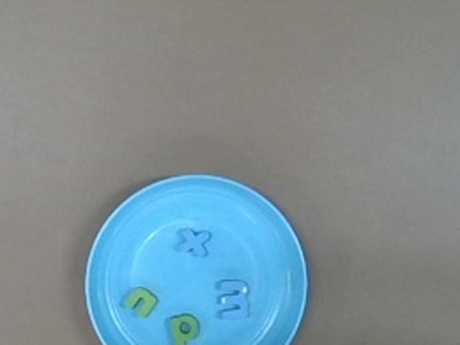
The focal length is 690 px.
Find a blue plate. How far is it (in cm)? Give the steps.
Location: (197, 283)
Opposite edges: (87, 284), (306, 284)
Apparent size = 306 − 87 = 219 px
Physical size ≈ 20.1 cm
Depth = focal length × physical size ÷ apparent size = 690 × 20.1 ÷ 219 = 63.3 cm
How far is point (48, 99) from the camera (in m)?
0.636
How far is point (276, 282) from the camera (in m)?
0.639
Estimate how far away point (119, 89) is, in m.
0.637
